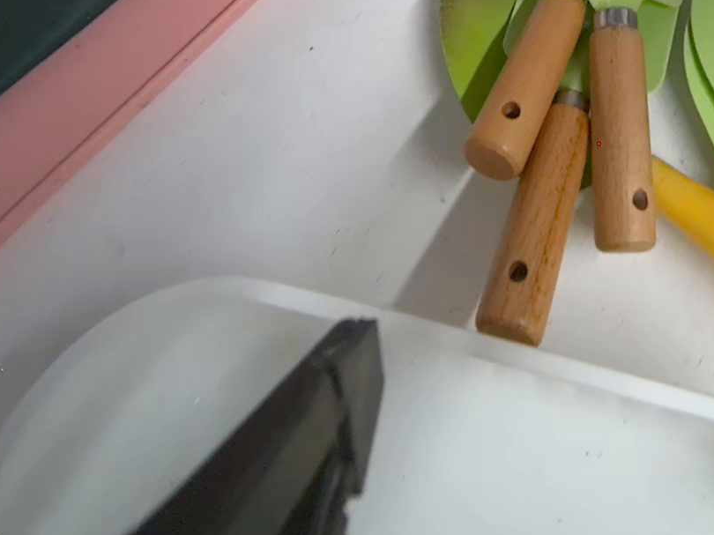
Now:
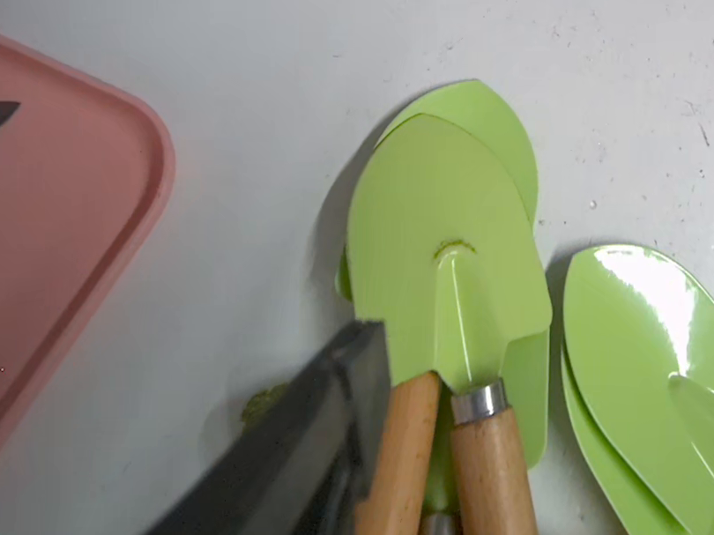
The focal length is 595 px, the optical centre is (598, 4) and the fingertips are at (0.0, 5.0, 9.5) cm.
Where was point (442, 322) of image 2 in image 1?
out of view
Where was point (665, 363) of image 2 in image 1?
out of view
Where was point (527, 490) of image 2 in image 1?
[645, 98]
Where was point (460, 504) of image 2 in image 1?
[592, 81]
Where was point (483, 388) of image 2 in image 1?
[620, 9]
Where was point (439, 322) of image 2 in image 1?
out of view
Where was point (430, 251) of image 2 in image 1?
out of view
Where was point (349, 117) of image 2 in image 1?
out of view
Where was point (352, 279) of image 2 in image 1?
out of view
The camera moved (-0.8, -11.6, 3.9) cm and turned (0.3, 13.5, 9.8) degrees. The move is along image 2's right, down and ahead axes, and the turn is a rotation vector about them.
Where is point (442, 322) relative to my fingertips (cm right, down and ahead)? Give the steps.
Match in image 1: out of view, so can't triangulate
Depth ≈ 21.5 cm
Right of the camera ≈ -5.6 cm
Down from the camera ≈ 10.8 cm
From the fingertips = (right, down, depth) − fingertips = (-5.6, 10.8, 21.5) − (0.0, 5.0, 9.5) = (-5.6, 5.8, 12.0) cm
Between the fingers? no
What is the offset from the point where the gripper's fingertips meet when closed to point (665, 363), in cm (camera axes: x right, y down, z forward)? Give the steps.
Match in image 1: out of view, so can't triangulate
Depth ≈ 24.1 cm
Right of the camera ≈ 2.7 cm
Down from the camera ≈ 13.7 cm
From the fingertips = (right, down, depth) − fingertips = (2.7, 13.7, 24.1) − (0.0, 5.0, 9.5) = (2.7, 8.7, 14.6) cm
Between the fingers? no
